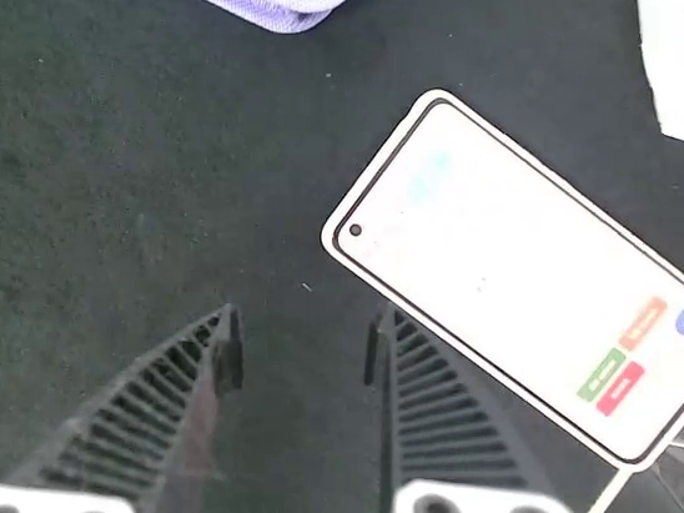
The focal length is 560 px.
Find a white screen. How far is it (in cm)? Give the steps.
Pixel: (508, 278)
Opposite edges: (475, 362), (593, 205)
Size in the image = √((593 − 475)² + (362 − 205)²) = 196 px
True size ≈ 7.9 cm
Distance = focal length × true size / size in the image = 560 × 7.9 / 196 = 22.6 cm
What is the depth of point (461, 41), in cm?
22.6
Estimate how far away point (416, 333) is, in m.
0.118
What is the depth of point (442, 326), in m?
0.231
